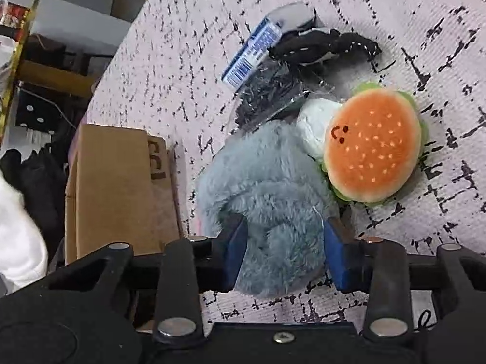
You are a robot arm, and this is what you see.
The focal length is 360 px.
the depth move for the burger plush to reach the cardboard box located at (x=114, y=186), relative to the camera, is farther
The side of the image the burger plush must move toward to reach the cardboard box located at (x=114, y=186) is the left.
